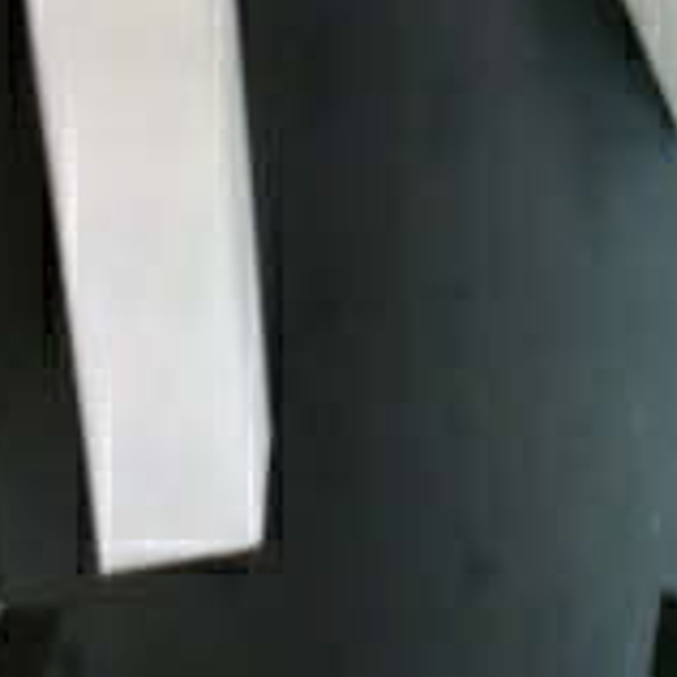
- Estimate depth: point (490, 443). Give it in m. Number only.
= 0.162
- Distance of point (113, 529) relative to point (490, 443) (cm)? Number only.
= 8.6
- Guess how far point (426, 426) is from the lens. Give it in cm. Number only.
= 16.1
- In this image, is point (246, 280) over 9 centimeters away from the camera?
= Yes
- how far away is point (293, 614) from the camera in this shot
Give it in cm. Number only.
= 16.9
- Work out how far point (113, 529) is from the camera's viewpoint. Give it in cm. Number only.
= 13.7
